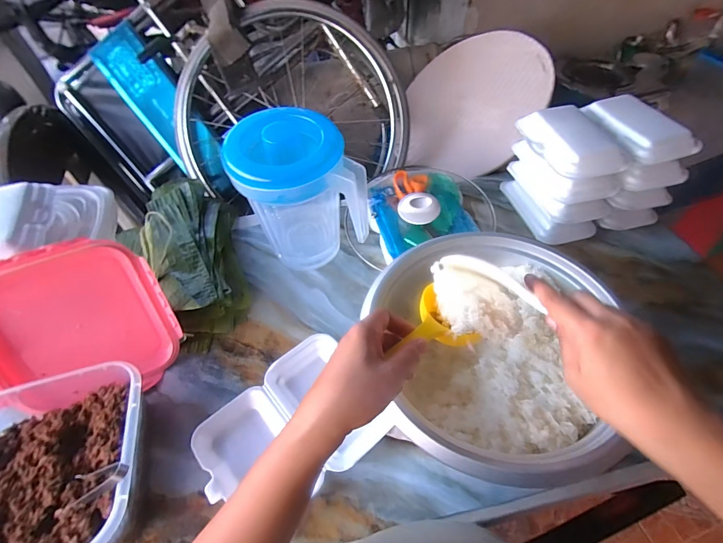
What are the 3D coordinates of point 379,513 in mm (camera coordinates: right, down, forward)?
(21, 281, 409)

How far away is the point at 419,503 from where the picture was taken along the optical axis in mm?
414

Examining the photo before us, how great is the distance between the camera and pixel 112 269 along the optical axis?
1.624 feet

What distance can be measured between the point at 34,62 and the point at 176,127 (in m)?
0.596

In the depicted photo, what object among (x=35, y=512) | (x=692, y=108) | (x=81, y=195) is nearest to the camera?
(x=35, y=512)

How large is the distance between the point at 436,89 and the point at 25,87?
1.118 m

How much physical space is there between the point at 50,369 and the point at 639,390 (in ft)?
2.242

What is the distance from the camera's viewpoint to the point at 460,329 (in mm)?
338

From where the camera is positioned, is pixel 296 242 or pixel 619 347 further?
pixel 296 242

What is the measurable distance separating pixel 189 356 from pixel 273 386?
157 millimetres

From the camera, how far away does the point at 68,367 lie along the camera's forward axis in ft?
1.677

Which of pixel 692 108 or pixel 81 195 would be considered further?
pixel 692 108

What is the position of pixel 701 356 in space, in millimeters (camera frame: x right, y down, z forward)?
(495, 124, 512)

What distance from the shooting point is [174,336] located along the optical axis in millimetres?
532

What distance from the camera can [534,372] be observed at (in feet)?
1.338

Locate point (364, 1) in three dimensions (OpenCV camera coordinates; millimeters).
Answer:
(10, -901, 1177)

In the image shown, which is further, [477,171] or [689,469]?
[477,171]

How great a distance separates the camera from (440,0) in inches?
48.69

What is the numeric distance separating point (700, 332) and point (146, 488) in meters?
0.802

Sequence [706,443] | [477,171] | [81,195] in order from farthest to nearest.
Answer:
[477,171] → [81,195] → [706,443]

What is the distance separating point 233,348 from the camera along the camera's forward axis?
566mm

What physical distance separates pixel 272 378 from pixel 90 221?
15.95 inches

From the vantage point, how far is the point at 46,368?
1.620 ft
